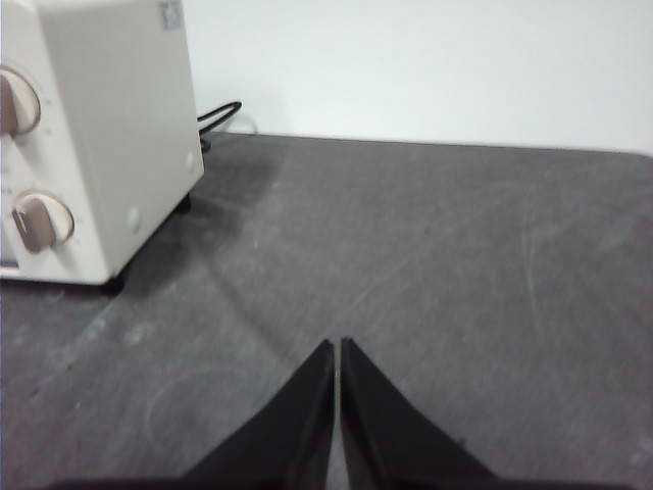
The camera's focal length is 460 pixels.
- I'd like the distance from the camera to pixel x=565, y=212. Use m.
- approx. 0.494 m
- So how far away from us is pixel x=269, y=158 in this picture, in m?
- approx. 0.613 m
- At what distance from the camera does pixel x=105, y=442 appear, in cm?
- approx. 24.3 cm
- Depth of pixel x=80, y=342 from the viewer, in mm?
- approx. 305 mm
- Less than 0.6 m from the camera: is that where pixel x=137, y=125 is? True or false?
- true
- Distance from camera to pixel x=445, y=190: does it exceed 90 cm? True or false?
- false
